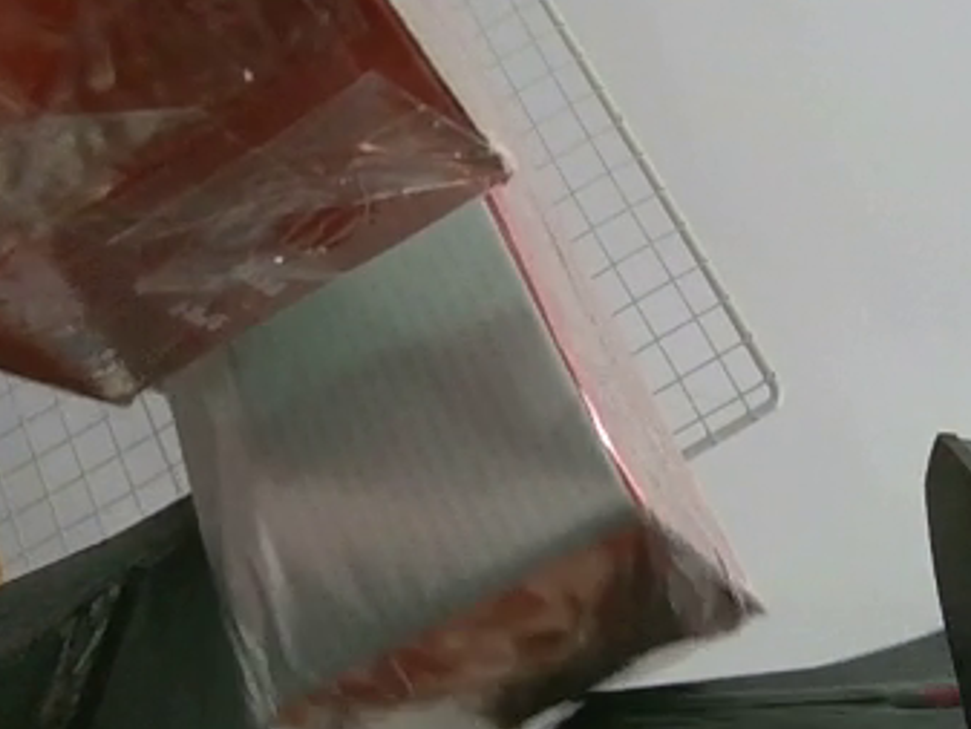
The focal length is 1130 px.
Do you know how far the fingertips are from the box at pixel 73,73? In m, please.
Approximately 0.101m
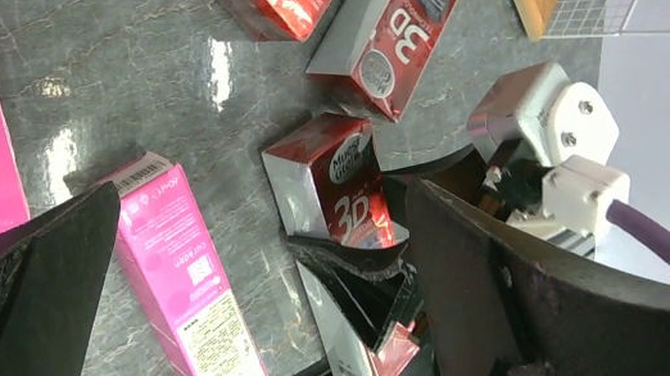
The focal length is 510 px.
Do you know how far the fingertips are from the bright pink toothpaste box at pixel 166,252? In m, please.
Approximately 0.103m
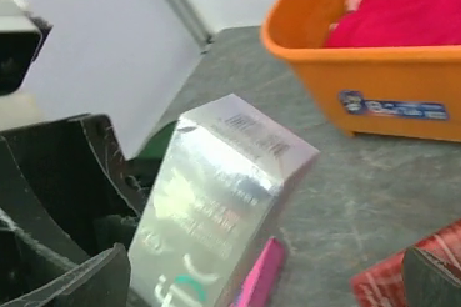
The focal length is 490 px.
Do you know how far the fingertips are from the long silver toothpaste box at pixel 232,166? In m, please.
Approximately 0.035m
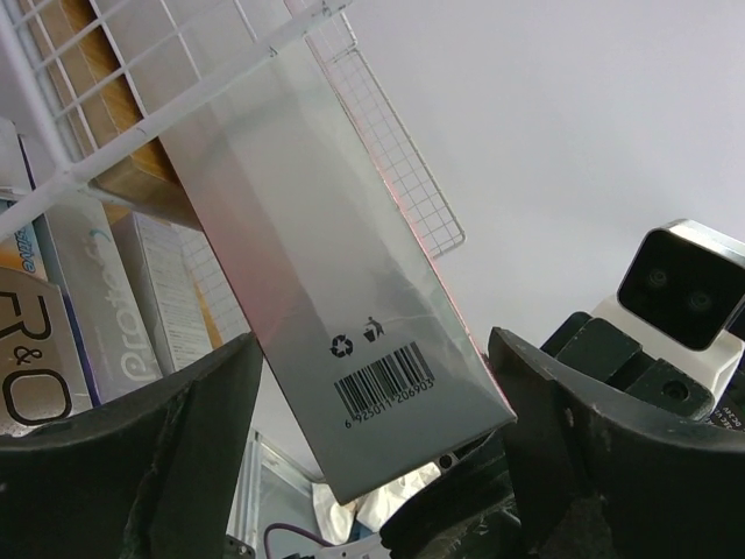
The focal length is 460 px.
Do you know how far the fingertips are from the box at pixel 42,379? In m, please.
Approximately 0.146m
